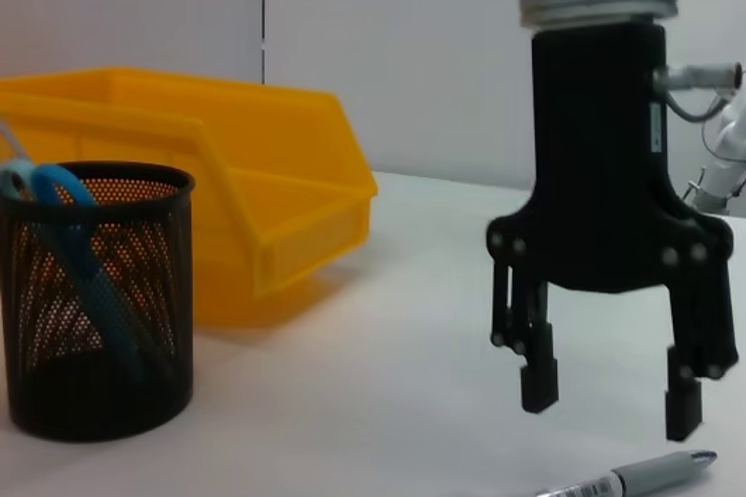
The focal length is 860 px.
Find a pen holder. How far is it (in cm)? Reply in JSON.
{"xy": [95, 275], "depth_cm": 35.2}
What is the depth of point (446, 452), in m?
0.379
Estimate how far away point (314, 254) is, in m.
0.505
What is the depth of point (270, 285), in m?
0.464
